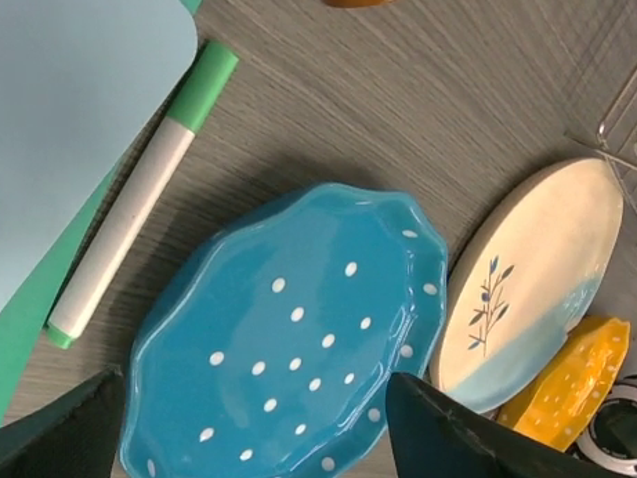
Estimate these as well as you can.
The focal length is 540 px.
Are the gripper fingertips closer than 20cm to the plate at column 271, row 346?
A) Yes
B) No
A

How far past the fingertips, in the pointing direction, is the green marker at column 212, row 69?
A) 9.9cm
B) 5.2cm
A

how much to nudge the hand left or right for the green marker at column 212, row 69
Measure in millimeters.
16mm to the left

